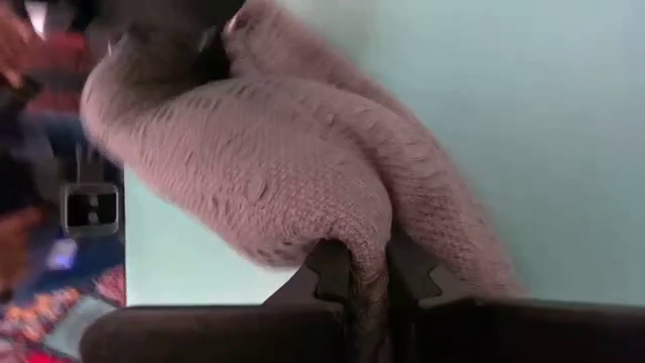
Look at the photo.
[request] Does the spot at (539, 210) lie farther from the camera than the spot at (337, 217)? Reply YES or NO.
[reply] YES
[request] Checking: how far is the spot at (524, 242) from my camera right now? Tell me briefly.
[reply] In camera coordinates, the spot at (524, 242) has a depth of 13.0 cm.
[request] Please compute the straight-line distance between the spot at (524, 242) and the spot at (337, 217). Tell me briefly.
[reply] Going straight from the spot at (524, 242) to the spot at (337, 217) covers 8.4 cm.
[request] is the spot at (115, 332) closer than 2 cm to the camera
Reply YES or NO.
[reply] NO
